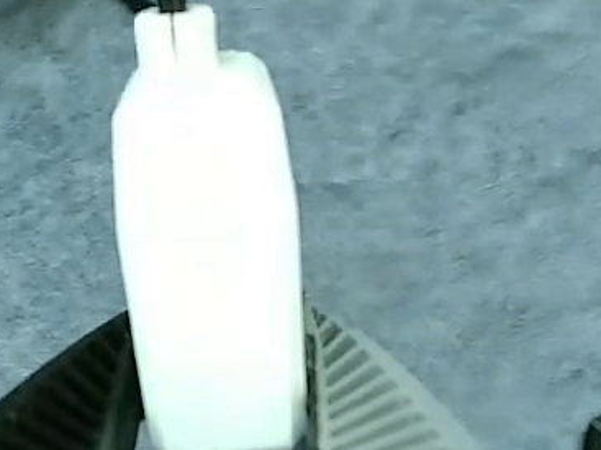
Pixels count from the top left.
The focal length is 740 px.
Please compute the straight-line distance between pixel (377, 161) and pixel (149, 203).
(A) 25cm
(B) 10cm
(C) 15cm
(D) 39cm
(B)
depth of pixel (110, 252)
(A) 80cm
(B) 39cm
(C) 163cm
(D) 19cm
(D)
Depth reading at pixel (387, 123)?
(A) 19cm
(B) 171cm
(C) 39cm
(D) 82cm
(A)
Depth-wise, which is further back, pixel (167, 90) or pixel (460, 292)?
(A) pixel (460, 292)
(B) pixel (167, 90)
(A)
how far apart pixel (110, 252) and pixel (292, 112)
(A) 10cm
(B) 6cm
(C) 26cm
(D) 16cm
(B)
